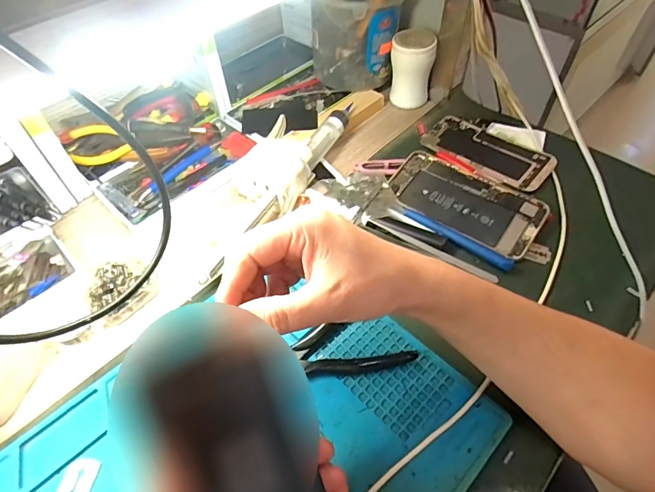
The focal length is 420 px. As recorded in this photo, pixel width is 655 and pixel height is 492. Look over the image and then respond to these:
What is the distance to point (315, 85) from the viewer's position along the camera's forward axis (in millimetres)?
590

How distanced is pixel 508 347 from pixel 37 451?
13.34 inches

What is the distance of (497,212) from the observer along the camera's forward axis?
430 millimetres

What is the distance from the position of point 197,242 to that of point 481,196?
0.293 m

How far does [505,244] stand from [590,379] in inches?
6.68

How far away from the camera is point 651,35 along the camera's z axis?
173.4 centimetres

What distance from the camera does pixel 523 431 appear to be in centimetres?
31.1

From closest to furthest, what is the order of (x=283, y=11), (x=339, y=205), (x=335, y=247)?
(x=335, y=247) → (x=339, y=205) → (x=283, y=11)

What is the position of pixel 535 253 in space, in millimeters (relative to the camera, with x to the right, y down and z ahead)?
(199, 7, 406)

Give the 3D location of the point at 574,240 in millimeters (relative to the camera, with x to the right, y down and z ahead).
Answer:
(233, -5, 400)

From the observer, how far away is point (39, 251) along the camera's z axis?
16.79 inches

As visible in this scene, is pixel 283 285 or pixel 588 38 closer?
pixel 283 285

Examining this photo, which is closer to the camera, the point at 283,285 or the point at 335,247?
the point at 335,247

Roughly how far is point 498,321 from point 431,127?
1.072 feet

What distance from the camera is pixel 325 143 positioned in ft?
1.581

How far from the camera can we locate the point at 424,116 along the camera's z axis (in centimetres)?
54.5

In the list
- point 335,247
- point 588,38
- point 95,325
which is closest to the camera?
point 335,247

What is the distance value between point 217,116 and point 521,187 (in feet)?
1.231

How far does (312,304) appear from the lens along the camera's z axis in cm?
23.4

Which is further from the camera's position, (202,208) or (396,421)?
(202,208)

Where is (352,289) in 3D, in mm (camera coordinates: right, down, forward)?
(14, 25, 240)

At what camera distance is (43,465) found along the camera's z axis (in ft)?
0.991

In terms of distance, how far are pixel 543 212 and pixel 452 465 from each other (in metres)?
0.257
